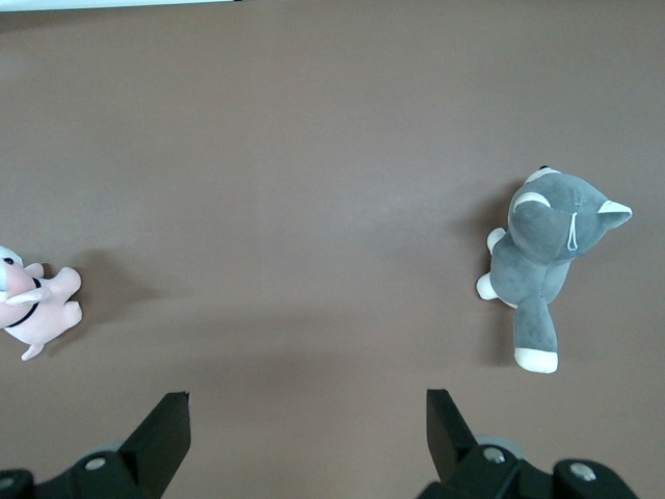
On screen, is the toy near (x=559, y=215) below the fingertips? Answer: no
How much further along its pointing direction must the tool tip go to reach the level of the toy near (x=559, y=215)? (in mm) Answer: 325 millimeters
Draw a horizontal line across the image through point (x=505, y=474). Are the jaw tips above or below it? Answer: above
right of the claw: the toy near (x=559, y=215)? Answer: yes
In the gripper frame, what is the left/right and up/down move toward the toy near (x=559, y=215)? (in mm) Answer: right by 284 millimeters and up by 65 millimeters
